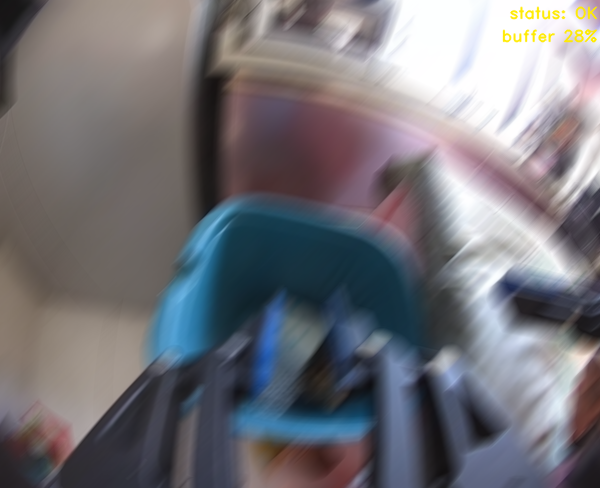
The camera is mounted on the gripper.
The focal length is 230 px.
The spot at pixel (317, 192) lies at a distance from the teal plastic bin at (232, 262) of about 13.9in.
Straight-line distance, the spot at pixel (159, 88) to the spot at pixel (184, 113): 2.4in.
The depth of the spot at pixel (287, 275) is 10.7in.
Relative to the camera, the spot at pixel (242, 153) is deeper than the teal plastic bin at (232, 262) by 7.9in.
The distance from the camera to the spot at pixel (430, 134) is 17.2in.
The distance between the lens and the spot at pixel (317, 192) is 21.3in.
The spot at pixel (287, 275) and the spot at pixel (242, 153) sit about 11.5in from each other.
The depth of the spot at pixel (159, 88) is 9.0in.
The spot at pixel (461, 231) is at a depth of 6.9in.
